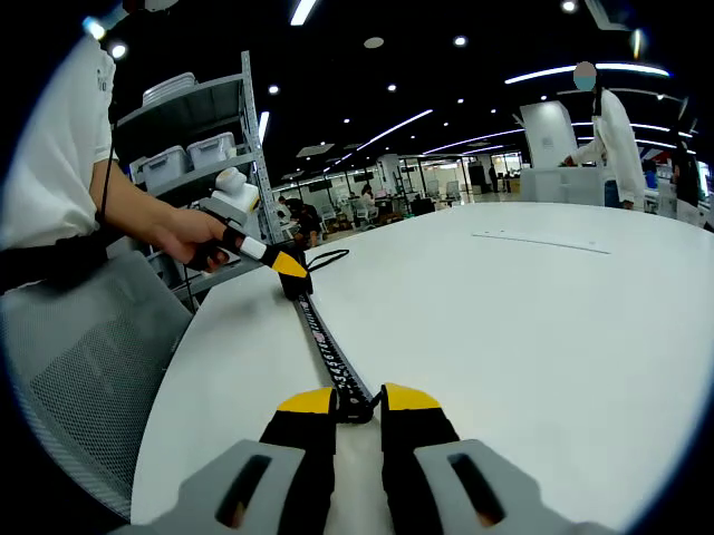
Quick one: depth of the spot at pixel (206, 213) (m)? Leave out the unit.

0.280

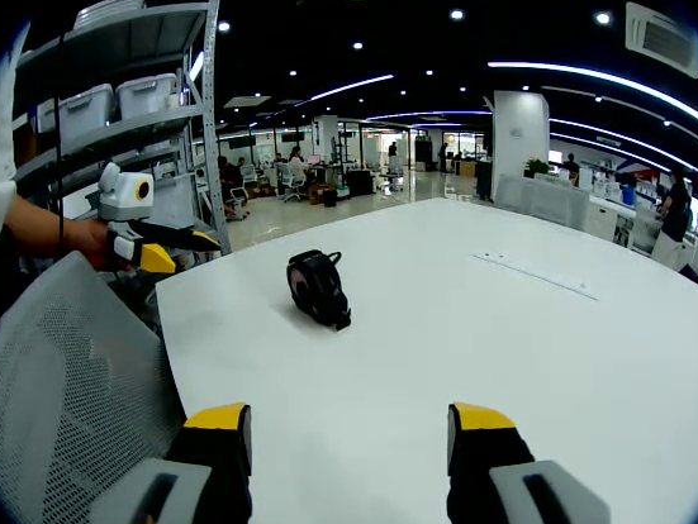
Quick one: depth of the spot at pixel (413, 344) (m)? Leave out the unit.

0.296

